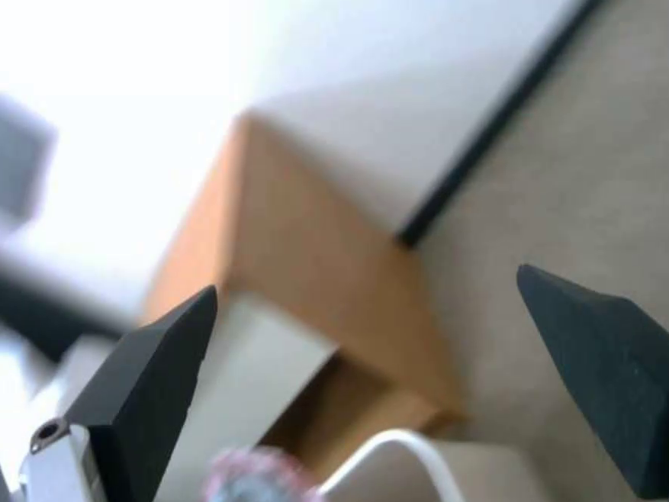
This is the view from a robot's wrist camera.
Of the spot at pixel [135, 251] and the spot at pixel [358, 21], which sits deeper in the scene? the spot at pixel [135, 251]
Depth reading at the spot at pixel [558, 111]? about 26.4 in
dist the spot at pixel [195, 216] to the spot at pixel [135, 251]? about 7.0 in
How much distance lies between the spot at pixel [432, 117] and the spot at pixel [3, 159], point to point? about 29.7 in
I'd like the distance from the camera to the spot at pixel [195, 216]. about 25.9 in
